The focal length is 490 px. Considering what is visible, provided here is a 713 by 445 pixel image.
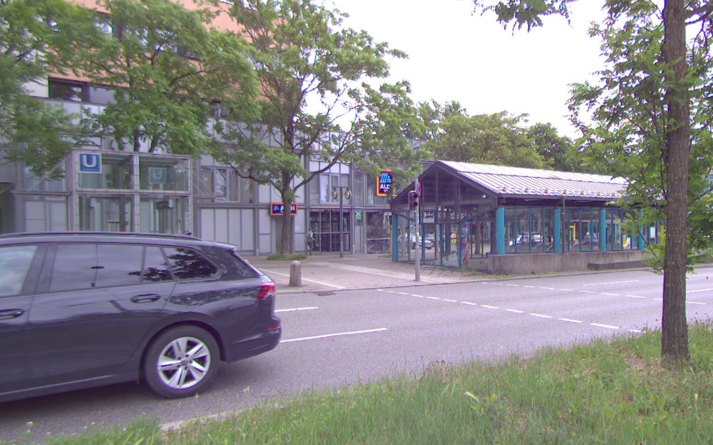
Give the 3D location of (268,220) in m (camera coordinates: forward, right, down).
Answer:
(30.69, -5.35, -0.12)

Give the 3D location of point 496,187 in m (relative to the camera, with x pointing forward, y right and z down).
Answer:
(18.38, 5.39, -1.28)

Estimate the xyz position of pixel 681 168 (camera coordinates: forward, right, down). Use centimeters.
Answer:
(401, 285, -46)

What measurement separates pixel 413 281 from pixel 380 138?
11.9 metres

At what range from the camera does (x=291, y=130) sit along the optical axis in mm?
26241

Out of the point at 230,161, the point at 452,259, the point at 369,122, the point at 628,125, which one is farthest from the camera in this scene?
the point at 230,161

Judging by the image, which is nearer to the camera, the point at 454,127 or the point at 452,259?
the point at 452,259

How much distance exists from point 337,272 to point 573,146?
13472mm

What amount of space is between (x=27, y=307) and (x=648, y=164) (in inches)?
210

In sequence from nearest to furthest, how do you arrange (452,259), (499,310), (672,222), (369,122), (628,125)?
1. (672,222)
2. (628,125)
3. (499,310)
4. (452,259)
5. (369,122)

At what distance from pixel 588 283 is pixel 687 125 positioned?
34.0 ft

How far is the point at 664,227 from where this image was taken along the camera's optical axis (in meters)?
4.09

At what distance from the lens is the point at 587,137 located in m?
4.70

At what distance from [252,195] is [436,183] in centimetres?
1211

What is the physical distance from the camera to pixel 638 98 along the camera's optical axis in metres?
3.90

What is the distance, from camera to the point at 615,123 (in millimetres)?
5033

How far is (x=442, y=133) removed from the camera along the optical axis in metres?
31.4

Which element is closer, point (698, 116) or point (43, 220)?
point (698, 116)

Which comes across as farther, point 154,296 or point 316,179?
point 316,179

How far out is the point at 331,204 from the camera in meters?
32.9

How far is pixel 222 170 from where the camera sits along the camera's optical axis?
29.4 metres

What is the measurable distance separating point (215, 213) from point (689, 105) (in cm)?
2705

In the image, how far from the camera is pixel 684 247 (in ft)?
14.0
